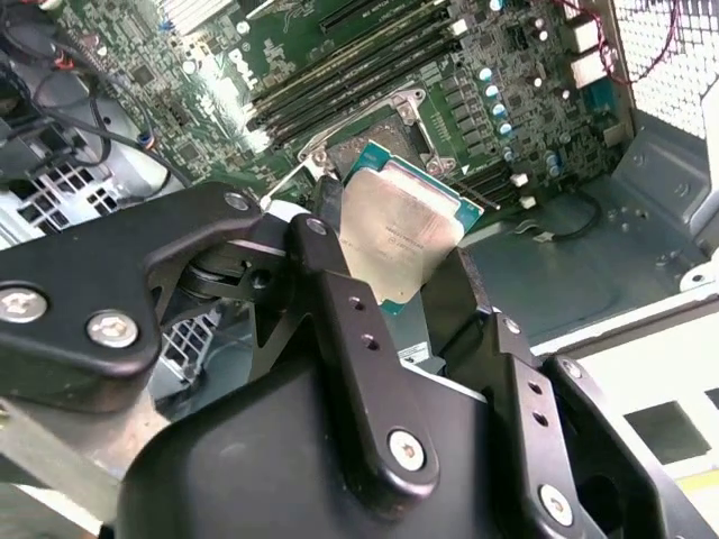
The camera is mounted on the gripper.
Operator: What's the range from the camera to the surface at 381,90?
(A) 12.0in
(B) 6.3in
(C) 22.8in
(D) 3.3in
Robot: A
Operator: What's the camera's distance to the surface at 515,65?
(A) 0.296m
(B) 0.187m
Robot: A
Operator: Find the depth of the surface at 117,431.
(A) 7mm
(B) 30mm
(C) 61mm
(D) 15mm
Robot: C
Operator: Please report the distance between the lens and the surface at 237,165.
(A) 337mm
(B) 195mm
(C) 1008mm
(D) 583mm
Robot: A
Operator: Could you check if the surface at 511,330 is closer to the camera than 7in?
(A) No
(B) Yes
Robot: B
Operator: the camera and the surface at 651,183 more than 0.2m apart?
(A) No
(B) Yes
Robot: B
